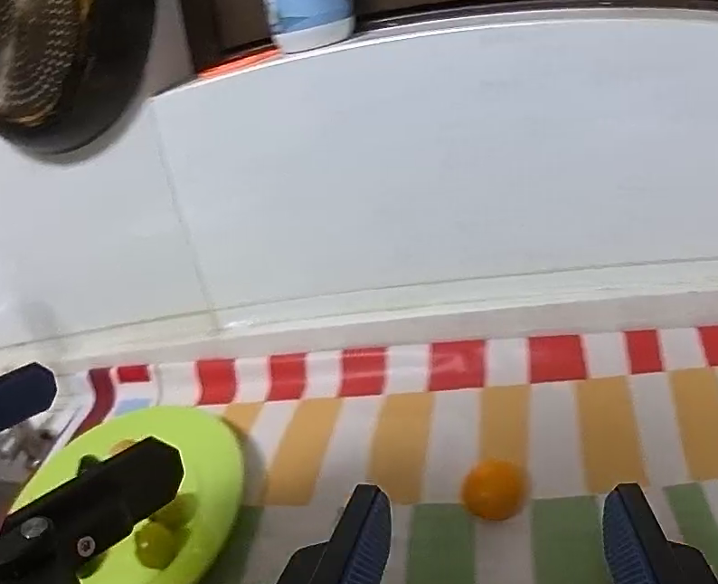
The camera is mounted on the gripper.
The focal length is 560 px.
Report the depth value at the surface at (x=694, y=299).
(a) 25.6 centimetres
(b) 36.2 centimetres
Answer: (b)
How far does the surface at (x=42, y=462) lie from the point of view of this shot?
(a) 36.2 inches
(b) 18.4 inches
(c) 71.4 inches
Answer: (b)
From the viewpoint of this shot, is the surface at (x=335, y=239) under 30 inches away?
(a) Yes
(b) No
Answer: (a)
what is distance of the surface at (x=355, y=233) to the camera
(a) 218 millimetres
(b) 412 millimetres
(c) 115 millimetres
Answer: (b)
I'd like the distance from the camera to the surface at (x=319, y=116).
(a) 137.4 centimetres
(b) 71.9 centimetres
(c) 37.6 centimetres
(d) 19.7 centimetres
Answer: (c)
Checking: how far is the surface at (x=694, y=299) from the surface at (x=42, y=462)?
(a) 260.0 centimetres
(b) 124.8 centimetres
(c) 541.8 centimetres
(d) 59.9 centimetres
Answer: (d)
